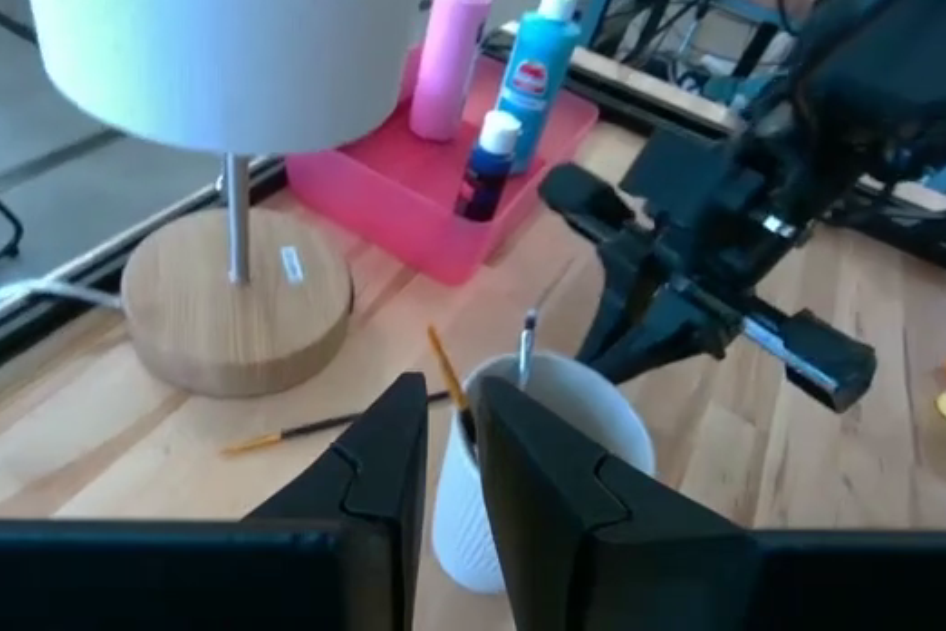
sideways offset the pink tray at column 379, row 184 vs gripper

Left 1.0 inches.

sideways offset the white cup vs gripper

Right 2.6 inches.

Would the pink tray remain out ahead of the end effector after it moves 30 inches forward? True or false?

False.

What's the distance to the white cup from the camera position?

10.5 inches.

